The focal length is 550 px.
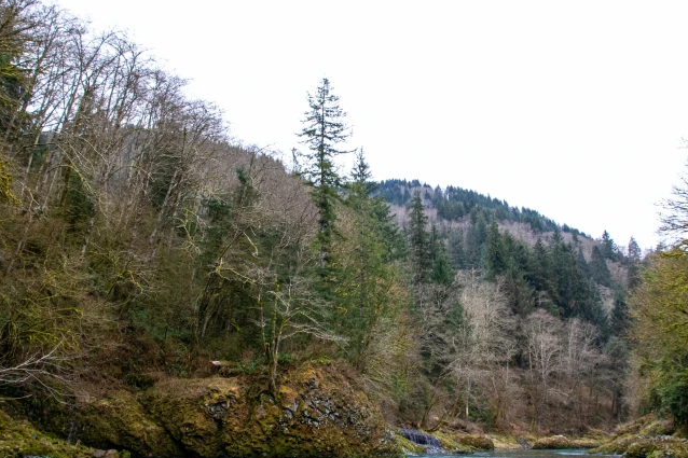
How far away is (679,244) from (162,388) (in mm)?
21899

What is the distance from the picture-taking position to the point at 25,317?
18.4 metres

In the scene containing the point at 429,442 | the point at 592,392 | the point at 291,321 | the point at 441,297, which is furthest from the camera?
the point at 592,392

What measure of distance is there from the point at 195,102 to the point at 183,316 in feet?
36.5

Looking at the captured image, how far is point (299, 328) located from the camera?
2696 cm

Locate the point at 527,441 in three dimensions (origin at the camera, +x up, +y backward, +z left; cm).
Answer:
(-2062, -5272, -1784)

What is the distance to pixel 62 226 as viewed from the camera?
2284 centimetres

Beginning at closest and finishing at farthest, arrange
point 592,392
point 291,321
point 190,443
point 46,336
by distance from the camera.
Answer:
point 46,336 → point 190,443 → point 291,321 → point 592,392

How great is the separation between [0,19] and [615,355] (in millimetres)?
77765

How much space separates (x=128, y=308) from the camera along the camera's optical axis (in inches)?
1027

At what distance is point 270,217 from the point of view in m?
28.9

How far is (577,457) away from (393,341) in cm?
1182

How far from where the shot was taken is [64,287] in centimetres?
1921

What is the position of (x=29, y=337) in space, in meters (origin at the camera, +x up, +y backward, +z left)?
(-3.50, -17.71, 10.09)

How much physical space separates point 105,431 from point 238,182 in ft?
54.4

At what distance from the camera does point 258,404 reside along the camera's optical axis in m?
23.0

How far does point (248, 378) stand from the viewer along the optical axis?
24.2 metres

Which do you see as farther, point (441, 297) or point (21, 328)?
point (441, 297)

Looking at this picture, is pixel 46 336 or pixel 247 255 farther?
pixel 247 255

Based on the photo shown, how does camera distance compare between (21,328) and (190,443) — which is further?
(190,443)

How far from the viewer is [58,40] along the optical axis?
23.2 metres

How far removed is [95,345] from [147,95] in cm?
1280

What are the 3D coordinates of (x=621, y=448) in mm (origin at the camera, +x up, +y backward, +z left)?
(-12306, -30310, -15528)
